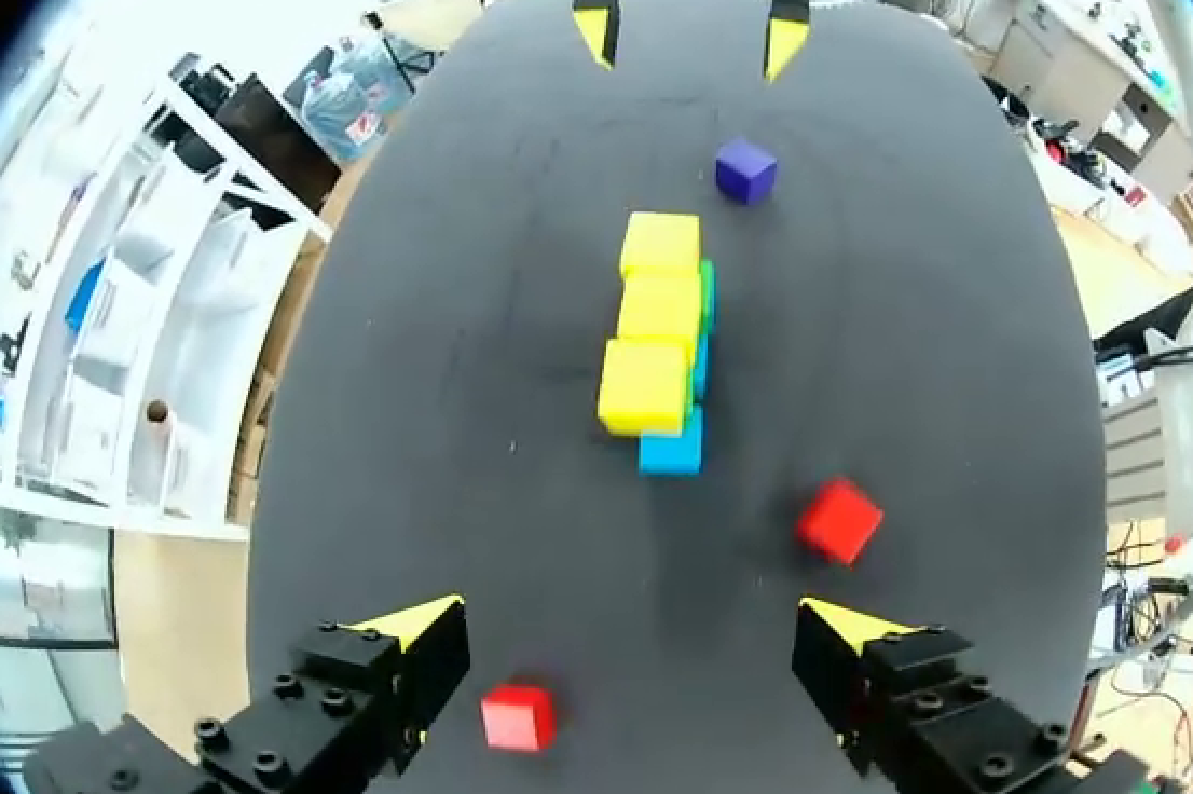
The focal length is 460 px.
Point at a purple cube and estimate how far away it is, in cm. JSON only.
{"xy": [745, 169], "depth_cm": 25.3}
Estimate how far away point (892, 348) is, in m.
0.25
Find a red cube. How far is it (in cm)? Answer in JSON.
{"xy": [840, 521], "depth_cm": 20.4}
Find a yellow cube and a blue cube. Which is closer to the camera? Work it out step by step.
Yellow cube: pixel (643, 387), depth: about 16.8 cm
Blue cube: pixel (663, 456), depth: about 22.1 cm
Compare the depths: 16.8 < 22.1
Closer to the camera: yellow cube
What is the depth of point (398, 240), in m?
0.32
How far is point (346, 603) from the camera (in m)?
0.26
